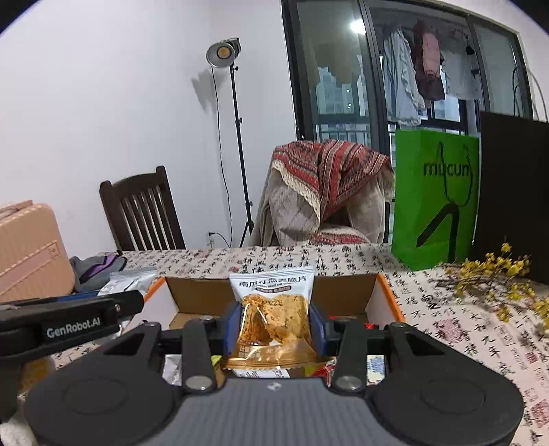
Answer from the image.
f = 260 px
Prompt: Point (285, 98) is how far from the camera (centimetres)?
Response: about 159.7cm

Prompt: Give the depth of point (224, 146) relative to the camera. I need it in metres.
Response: about 1.645m

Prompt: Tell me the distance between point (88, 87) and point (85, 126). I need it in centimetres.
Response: about 16.0cm

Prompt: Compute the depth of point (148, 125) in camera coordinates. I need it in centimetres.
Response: about 99.1cm

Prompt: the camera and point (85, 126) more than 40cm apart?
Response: yes

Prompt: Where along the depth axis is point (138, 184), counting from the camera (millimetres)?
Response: about 928mm

